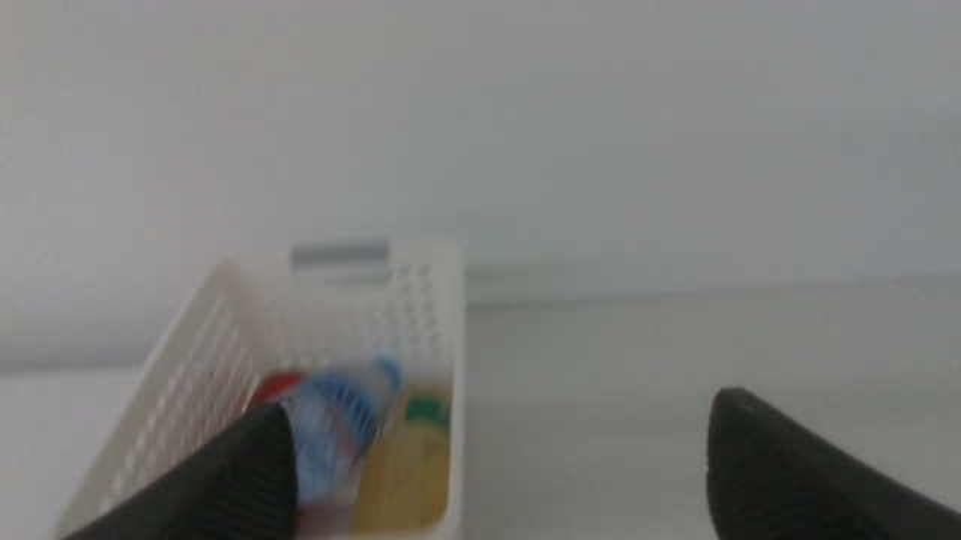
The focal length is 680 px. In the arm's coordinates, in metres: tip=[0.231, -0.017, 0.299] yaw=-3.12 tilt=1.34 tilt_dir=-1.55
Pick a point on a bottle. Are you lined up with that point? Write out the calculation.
Bottle: at (401, 494)
Spot straight below the gripper: below the image
Offset right in the image ≈ -0.055 m
Offset up in the image ≈ 0.171 m
Image right, in the arm's axes = (cos(yaw), sin(yaw)) = (cos(-3.12), sin(-3.12)) = (-1.000, -0.022)
Image up, in the arm's axes = (-sin(yaw), cos(yaw)) = (0.022, -1.000)
Move = offset right * image right + offset up * image up = -0.055 * (-1.000, -0.022) + 0.171 * (0.022, -1.000) = (0.059, -0.170) m
Target = tip + move = (0.231, -0.017) + (0.059, -0.170) = (0.290, -0.187) m
Length of the move = sqrt(0.059^2 + (-0.170)^2) = 0.180 m
Lined up (within 0.02 m)? 0.180 >= 0.02, so no
